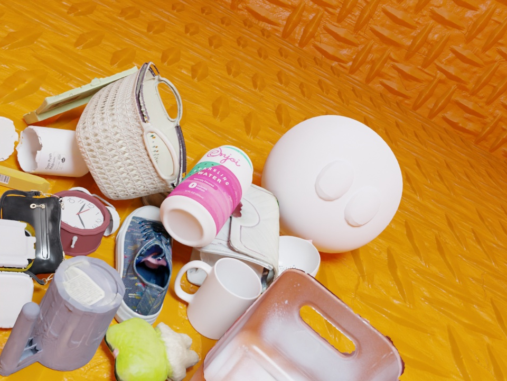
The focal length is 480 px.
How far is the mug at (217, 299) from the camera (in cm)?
68.3
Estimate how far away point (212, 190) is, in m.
0.679
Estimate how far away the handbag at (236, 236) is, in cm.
79.7
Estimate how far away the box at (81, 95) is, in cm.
87.0
